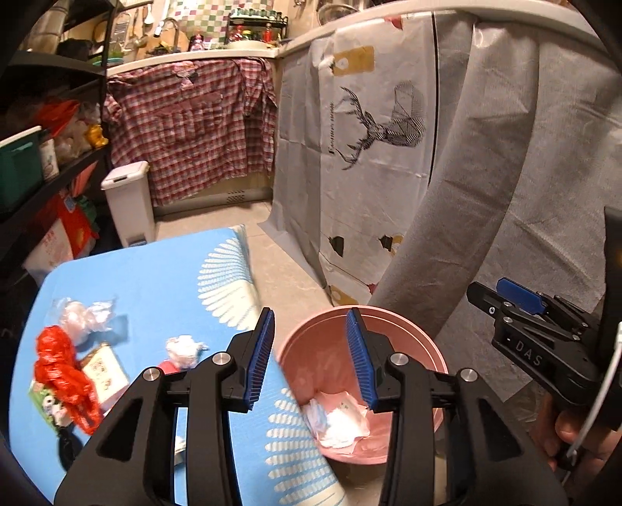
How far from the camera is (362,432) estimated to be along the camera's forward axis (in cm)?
40.5

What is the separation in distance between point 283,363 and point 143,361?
18.7 centimetres

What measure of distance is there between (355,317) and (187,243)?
410 mm

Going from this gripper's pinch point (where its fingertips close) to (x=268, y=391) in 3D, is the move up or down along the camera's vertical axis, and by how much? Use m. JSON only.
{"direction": "down", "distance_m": 0.110}

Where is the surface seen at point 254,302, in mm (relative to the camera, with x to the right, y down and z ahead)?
(-79, 68, 324)

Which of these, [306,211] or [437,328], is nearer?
[437,328]

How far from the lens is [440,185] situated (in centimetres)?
29.1

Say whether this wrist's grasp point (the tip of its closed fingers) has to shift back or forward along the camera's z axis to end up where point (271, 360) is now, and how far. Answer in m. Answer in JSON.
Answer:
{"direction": "forward", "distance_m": 0.121}

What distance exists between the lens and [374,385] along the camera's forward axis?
7.1cm

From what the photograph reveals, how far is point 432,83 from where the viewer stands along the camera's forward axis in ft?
0.915

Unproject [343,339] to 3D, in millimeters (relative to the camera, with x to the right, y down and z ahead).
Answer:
(56, 151, 402)

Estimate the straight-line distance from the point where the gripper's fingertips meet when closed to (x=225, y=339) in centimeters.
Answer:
18.7

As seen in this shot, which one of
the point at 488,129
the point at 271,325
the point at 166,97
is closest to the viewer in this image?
the point at 271,325

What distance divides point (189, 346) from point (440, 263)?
0.364 m

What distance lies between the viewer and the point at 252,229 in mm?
1091

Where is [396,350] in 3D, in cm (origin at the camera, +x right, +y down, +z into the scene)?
(14.8, 16.8, 37.6)

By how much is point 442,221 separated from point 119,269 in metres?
0.548

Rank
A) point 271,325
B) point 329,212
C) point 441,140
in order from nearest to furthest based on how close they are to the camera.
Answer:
1. point 271,325
2. point 441,140
3. point 329,212

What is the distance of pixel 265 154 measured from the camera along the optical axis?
1.065 m

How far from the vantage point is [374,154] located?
1.406ft

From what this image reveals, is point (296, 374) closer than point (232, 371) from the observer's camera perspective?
No

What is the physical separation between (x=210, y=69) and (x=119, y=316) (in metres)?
1.042

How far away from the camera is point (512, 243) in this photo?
242 millimetres

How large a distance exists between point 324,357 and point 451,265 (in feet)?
0.891

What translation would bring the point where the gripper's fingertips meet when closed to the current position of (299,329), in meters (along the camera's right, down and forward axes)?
(-0.018, 0.074, 0.205)

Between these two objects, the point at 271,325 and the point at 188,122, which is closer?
the point at 271,325

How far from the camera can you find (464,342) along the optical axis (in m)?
0.324
